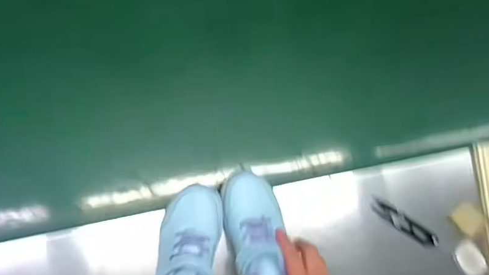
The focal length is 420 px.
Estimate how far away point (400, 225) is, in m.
0.603
